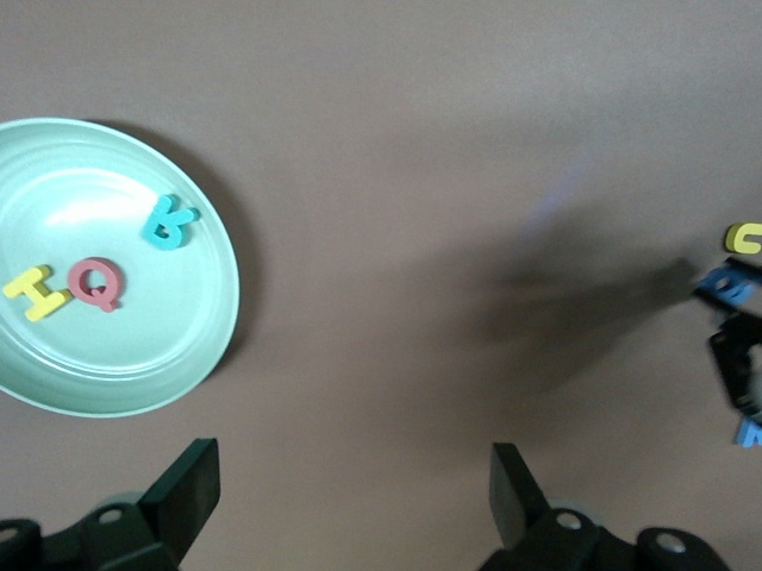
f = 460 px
Prompt: If the teal letter seen at 170,221 were pushed toward the left edge of the photo, would it get horizontally farther from the yellow letter seen at 37,293? Return JSON.
Response: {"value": "no"}

Prompt: To tap the yellow letter seen at 37,293 on the edge farthest from the gripper, which edge should the gripper aim for, left or right as seen by the camera? Return JSON.
Response: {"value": "left"}

Prompt: Which border of the frame, left or right, lies furthest from the teal letter seen at 170,221? Return JSON.
Response: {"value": "right"}

